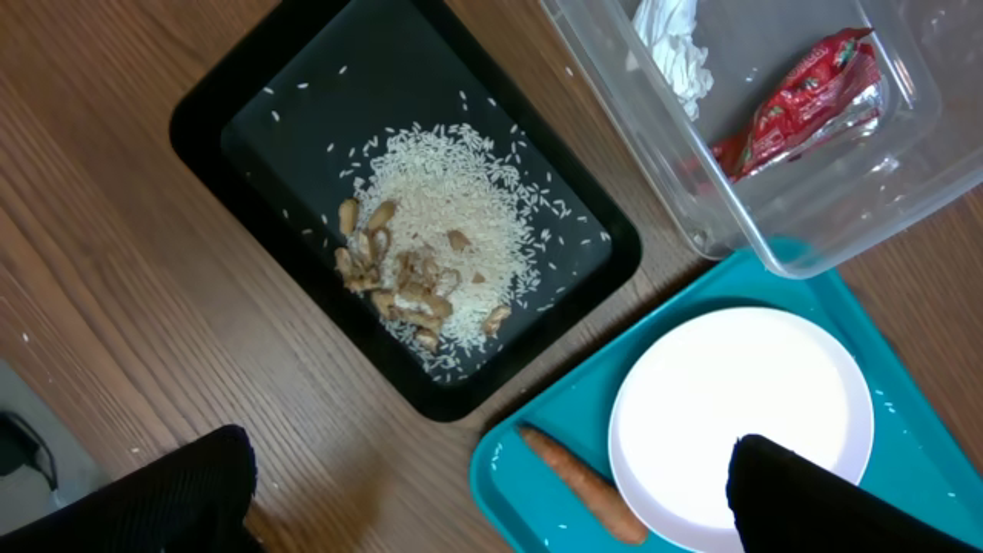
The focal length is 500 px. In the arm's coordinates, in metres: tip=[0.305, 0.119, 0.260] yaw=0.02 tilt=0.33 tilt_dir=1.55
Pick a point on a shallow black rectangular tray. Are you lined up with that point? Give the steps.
Shallow black rectangular tray: at (208, 126)
Going straight down, the gripper lands at: (486, 279)
Gap right in the picture ≈ -0.189 m
Gap up in the picture ≈ 0.104 m
Picture right, in the arm's axes = (cos(yaw), sin(yaw)) = (cos(0.02), sin(0.02)) = (1.000, 0.020)
Picture up, in the arm's axes = (-sin(yaw), cos(yaw)) = (-0.020, 1.000)
Move = gap right × picture right + gap up × picture up = -0.189 × (1.000, 0.020) + 0.104 × (-0.020, 1.000) = (-0.191, 0.100) m
New position = tip + move = (0.305, 0.119) + (-0.191, 0.100) = (0.114, 0.219) m
Length of the move = √((-0.191)² + 0.100²) = 0.216 m
Lined up (within 0.02 m)? 0.216 ≥ 0.02, so no
